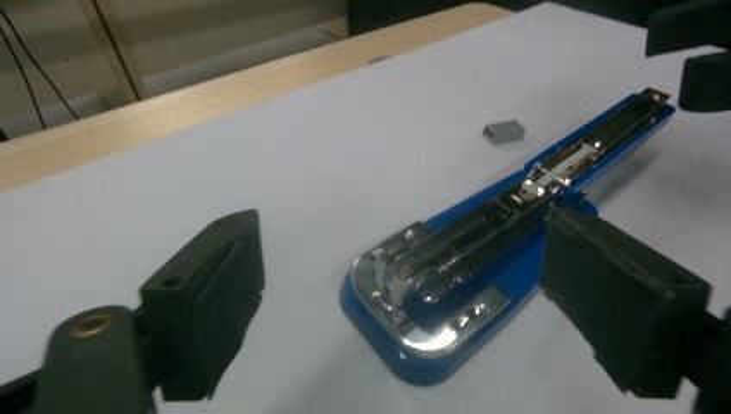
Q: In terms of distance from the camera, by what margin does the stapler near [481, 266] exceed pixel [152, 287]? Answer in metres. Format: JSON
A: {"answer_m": 0.080}
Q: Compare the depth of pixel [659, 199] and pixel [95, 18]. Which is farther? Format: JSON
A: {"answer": "pixel [95, 18]"}
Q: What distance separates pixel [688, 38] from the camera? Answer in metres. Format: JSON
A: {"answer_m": 0.177}
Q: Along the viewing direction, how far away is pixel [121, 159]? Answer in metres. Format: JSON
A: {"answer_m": 0.227}
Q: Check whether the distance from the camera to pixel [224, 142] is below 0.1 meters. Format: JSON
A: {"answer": false}
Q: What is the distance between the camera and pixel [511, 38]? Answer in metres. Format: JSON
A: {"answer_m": 0.374}
